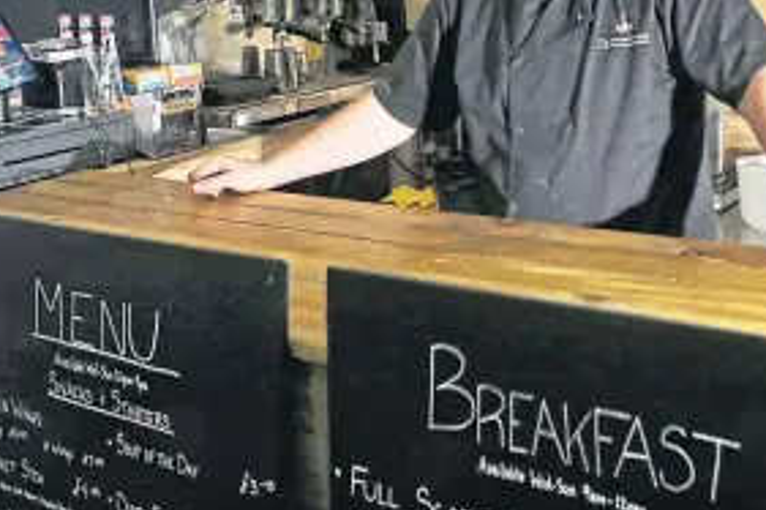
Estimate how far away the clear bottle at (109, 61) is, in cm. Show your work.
Edge pixels: (107, 14), (111, 109)
Actual span ≈ 22.7 cm
Span in pixels = sqrt((111 - 107)^2 + (109 - 14)^2) = 95 px
Focal length ≈ 1130 px
Depth = focal length * actual span / span in pixels = 1130 * 22.7 / 95 = 270.0 cm
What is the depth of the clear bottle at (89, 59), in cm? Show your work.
Edge pixels: (85, 13), (87, 109)
Actual span ≈ 22.5 cm
Span in pixels = sqrt((87 - 85)^2 + (109 - 13)^2) = 96 px
Depth = focal length * actual span / span in pixels = 1130 * 22.5 / 96 = 264.8 cm
